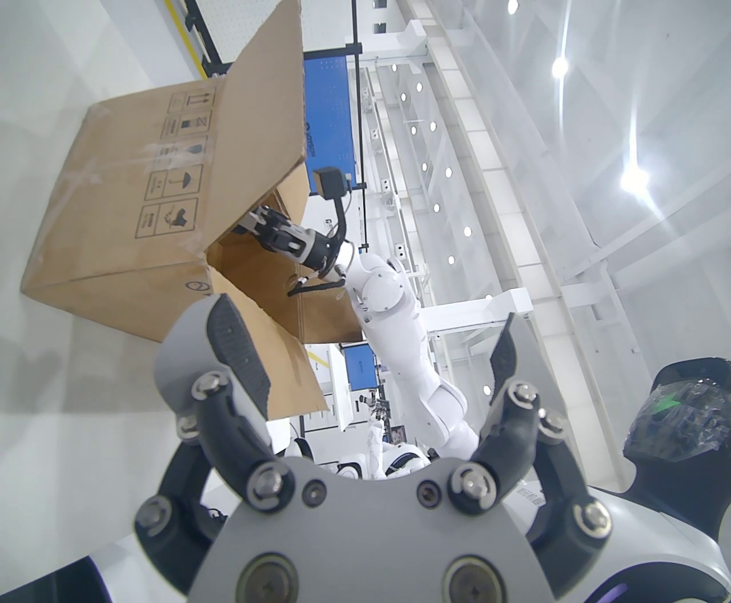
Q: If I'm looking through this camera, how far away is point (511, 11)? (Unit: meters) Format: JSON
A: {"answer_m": 4.27}
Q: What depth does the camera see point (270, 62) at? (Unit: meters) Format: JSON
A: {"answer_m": 0.21}
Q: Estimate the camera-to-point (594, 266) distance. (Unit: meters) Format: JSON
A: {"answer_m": 4.17}
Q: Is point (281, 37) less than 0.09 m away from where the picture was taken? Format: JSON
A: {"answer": false}
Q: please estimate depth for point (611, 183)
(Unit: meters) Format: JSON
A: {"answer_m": 3.68}
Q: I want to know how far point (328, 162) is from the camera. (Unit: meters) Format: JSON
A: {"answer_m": 2.83}
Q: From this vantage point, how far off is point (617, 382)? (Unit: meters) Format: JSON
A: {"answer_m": 4.10}
